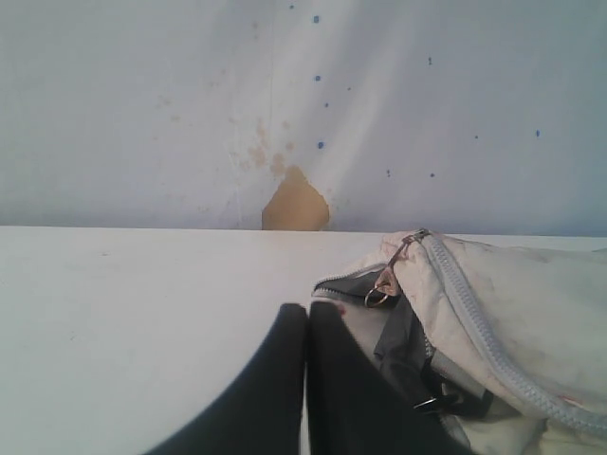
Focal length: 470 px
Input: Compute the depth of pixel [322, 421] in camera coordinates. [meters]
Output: 0.080
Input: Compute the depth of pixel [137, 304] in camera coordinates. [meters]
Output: 0.539
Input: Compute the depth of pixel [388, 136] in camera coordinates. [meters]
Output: 0.731
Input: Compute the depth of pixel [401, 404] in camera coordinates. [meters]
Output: 0.074
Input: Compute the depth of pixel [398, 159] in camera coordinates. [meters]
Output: 0.745
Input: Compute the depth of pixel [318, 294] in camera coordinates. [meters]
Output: 0.528
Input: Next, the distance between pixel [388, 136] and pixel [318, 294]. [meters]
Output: 0.313
